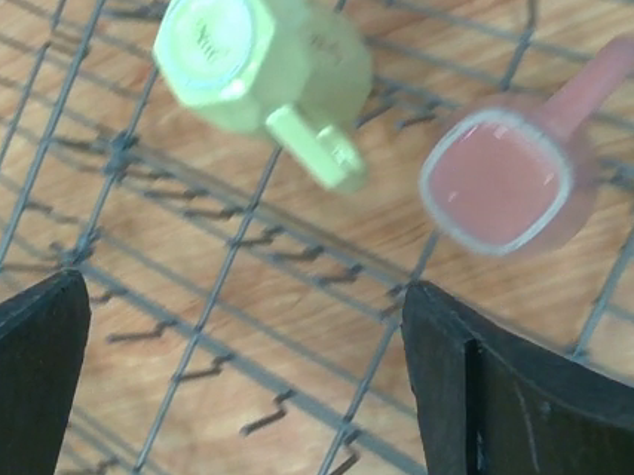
If the photo were read like a map with north at the top, which of the green mug at (262, 51) or the pink mug at (507, 177) would be further south?
Answer:
the pink mug
Suppose the picture is mirrored left-to-right. Is the pink mug at (507, 177) then to the right or left of the green mug at (262, 51)?
Answer:
left
